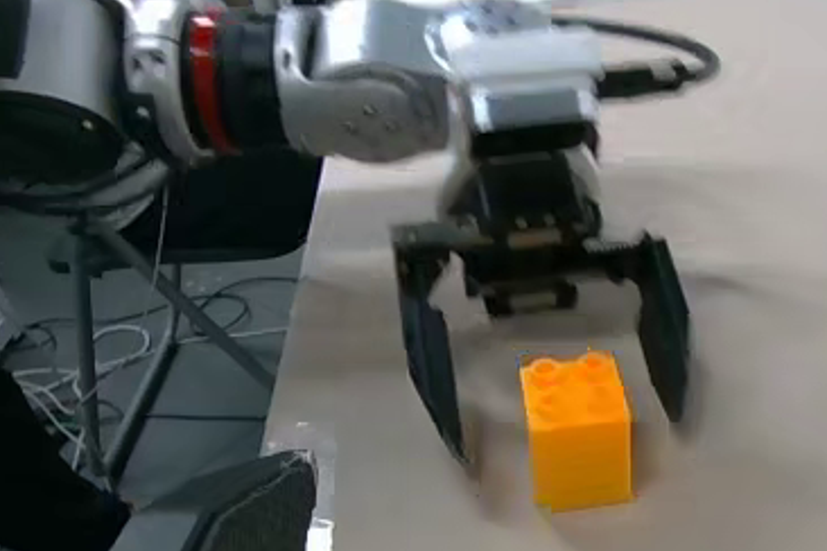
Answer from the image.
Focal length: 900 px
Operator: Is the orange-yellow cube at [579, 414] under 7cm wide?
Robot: yep
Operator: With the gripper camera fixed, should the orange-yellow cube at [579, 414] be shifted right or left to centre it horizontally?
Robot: left
